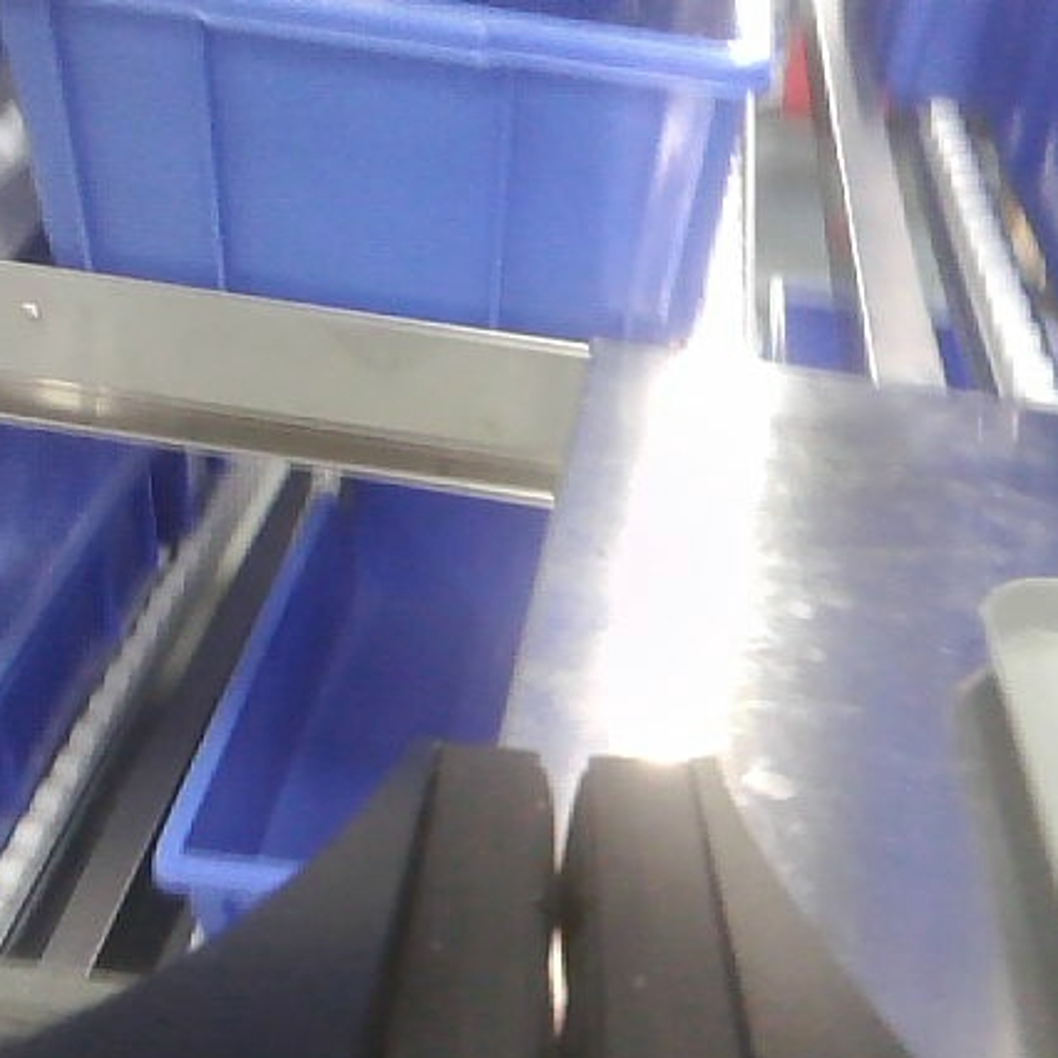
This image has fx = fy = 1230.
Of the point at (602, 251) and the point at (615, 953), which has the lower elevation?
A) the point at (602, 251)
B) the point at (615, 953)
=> A
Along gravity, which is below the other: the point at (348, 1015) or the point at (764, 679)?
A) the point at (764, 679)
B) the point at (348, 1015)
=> A
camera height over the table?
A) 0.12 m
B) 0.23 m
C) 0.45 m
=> B
